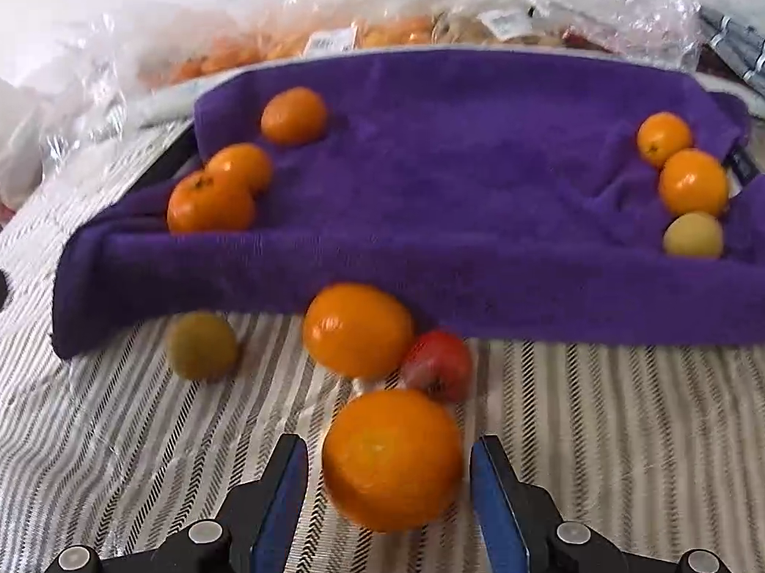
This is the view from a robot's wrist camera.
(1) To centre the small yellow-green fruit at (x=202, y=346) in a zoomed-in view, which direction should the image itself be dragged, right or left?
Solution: right
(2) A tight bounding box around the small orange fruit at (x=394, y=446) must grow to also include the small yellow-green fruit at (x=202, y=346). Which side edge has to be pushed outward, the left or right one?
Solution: left
